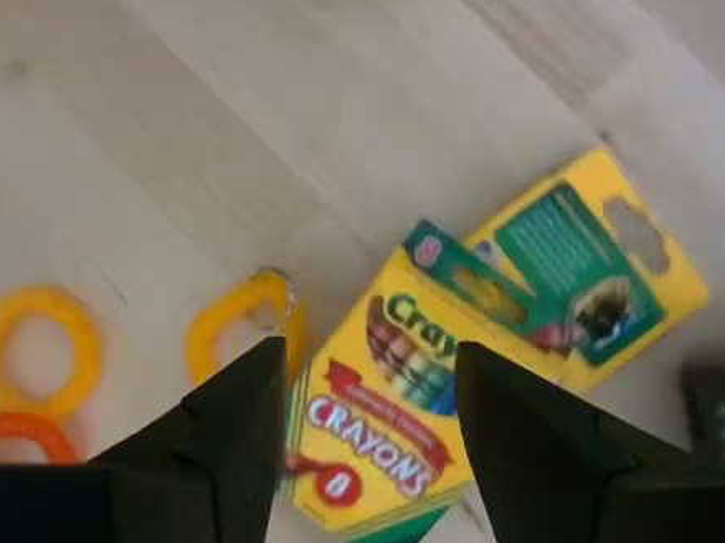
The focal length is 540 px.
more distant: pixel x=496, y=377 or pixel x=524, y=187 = Pixel x=524, y=187
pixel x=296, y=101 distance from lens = 183 mm
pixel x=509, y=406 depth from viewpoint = 83 mm
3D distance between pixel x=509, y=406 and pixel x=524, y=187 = 118 mm
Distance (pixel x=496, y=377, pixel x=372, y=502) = 92 mm
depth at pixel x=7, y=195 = 181 mm
